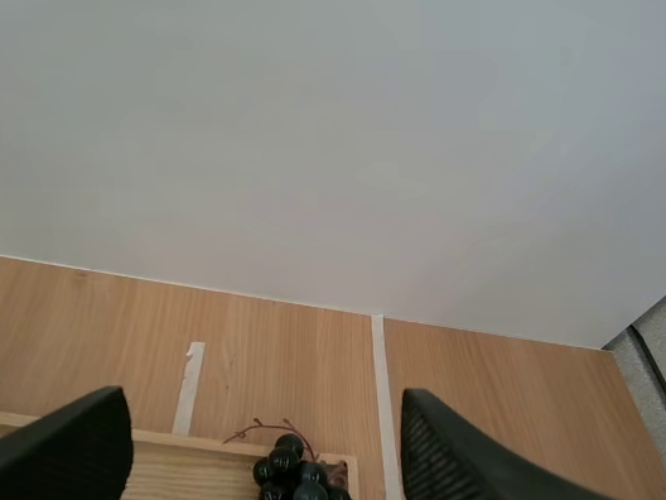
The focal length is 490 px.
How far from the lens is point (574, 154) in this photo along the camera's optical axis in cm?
35.2

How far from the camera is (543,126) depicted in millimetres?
335

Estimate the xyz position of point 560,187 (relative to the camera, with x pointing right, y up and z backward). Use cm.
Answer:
(17.1, 4.7, -37.2)

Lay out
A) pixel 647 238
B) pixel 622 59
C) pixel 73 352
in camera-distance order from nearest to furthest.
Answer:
pixel 622 59
pixel 73 352
pixel 647 238

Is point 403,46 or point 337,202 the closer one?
point 403,46

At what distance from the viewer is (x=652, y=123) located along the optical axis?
0.335m

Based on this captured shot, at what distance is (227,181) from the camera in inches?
14.34

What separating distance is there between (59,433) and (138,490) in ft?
0.899

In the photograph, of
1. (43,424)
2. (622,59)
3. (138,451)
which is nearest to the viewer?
(43,424)

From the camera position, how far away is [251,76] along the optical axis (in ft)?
1.004

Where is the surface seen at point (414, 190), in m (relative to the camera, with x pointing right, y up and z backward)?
(0.061, 0.045, -0.373)

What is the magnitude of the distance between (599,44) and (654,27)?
0.094 ft

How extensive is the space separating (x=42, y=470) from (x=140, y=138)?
0.970 ft

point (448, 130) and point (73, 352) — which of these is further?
point (73, 352)

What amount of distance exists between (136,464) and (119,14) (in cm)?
28.4

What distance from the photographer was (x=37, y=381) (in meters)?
0.353

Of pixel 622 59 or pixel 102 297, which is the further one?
pixel 102 297

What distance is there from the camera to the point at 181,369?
390 millimetres

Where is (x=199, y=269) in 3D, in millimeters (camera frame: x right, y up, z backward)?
(-119, -18, -435)

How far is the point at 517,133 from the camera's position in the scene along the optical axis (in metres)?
0.338

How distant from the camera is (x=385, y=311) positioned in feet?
1.572

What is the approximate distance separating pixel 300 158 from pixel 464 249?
0.539 ft

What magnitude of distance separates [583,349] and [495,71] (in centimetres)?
35.1
